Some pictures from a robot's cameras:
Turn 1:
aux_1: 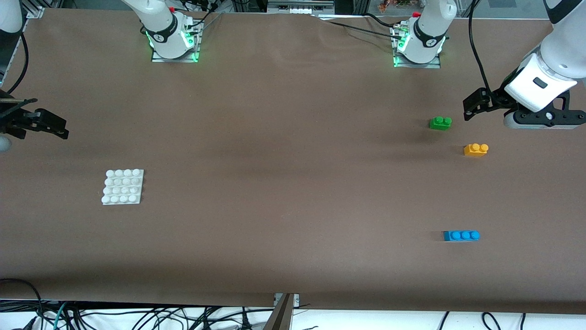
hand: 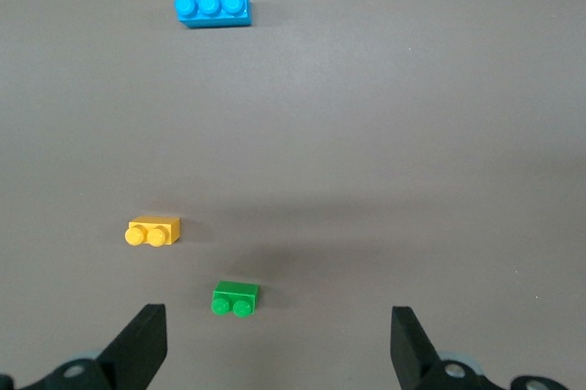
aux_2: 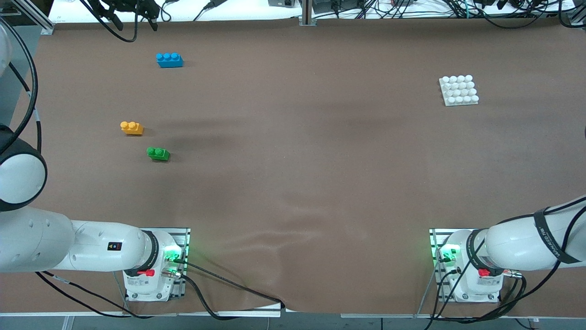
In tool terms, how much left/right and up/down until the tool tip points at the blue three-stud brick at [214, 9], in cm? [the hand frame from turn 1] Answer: left: 11.0, up: 24.3
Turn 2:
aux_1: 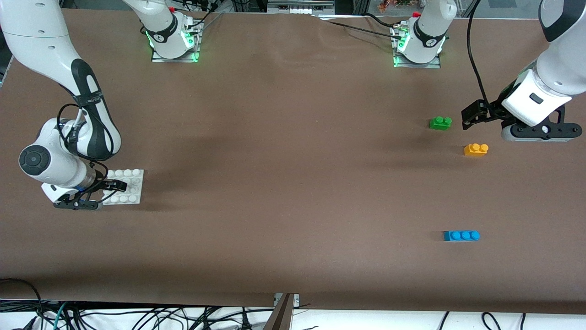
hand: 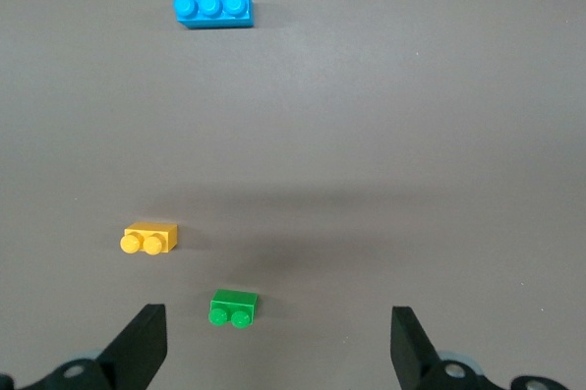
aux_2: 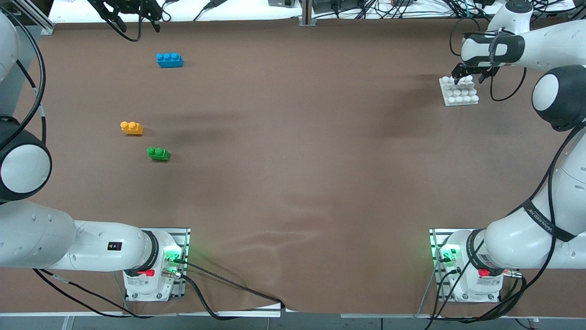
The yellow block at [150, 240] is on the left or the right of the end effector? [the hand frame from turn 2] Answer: left
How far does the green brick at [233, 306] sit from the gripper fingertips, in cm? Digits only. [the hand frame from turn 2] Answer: 41.2
